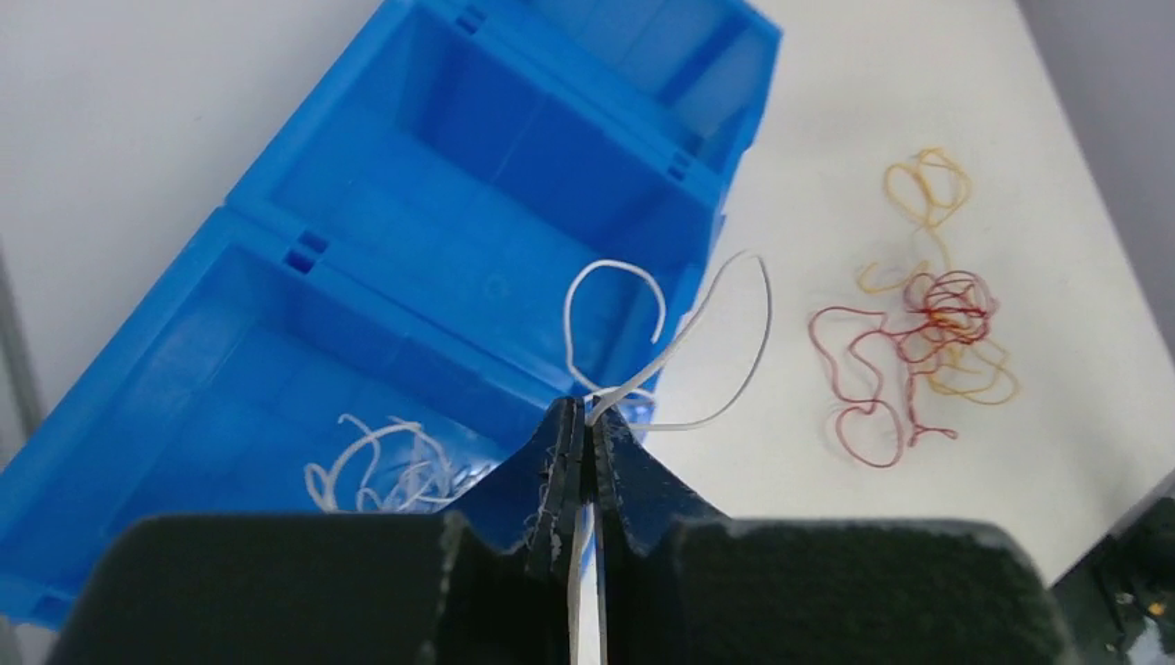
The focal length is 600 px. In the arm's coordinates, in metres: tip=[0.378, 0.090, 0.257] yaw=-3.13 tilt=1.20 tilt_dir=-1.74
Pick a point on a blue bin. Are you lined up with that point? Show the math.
Blue bin: at (511, 144)
Where the gripper would land if lowered straight down: (431, 469)
Gap right in the picture ≈ 0.023 m
Gap up in the picture ≈ 0.189 m
Picture right, in the arm's axes = (cos(yaw), sin(yaw)) = (cos(-3.13), sin(-3.13)) = (-1.000, -0.012)
Picture up, in the arm's axes = (-sin(yaw), cos(yaw)) = (0.012, -1.000)
Move = gap right × picture right + gap up × picture up = 0.023 × (-1.000, -0.012) + 0.189 × (0.012, -1.000) = (-0.021, -0.189) m
Target = tip + move = (0.378, 0.090) + (-0.021, -0.189) = (0.357, -0.099) m
Length of the move = √((-0.021)² + (-0.189)²) = 0.190 m
Lined up (within 0.02 m)? 0.190 ≥ 0.02, so no
